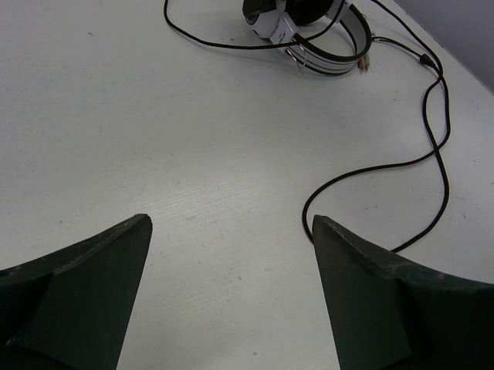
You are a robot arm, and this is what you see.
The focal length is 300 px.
From the wrist camera's view, on which side of the gripper, right or left, could another object sit while sharing the headphones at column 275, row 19's side? Format: JSON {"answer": "right"}
Suppose the headphones is slid to the left in the camera's view while the gripper stays still. Relative to the gripper, is the headphones moving toward it or away from it? Format: JSON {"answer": "toward it"}
